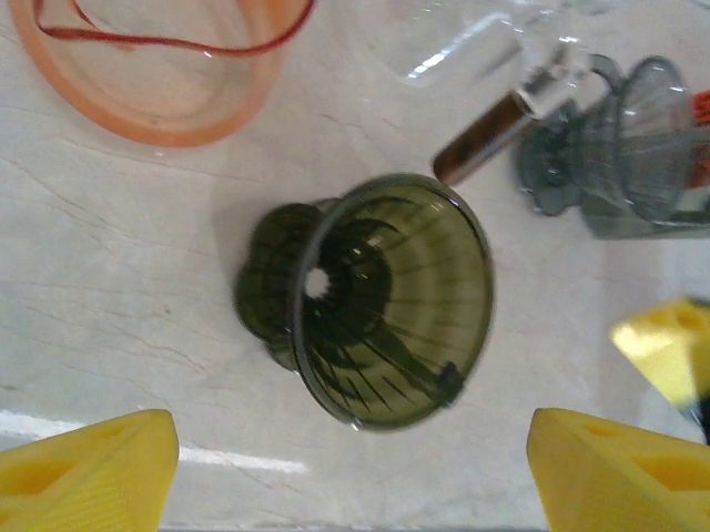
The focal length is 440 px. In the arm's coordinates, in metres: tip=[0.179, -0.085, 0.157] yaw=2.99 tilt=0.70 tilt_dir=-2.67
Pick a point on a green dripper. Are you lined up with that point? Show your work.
Green dripper: pixel (377, 299)
Where the gripper would land if lowered straight down: (183, 326)
Error right in the picture ≈ 0.094 m
Error up in the picture ≈ 0.009 m
Picture right, in the arm's axes = (cos(yaw), sin(yaw)) = (cos(2.99), sin(2.99)) = (-0.989, 0.151)
Picture up, in the arm's axes = (-sin(yaw), cos(yaw)) = (-0.151, -0.989)
Move = error right × picture right + error up × picture up = 0.094 × (-0.989, 0.151) + 0.009 × (-0.151, -0.989) = (-0.094, 0.005) m
New position = tip + move = (0.179, -0.085) + (-0.094, 0.005) = (0.085, -0.080) m
Distance to move = √((-0.094)² + 0.005²) = 0.094 m
Lined up (within 0.02 m)? 0.094 ≥ 0.02, so no
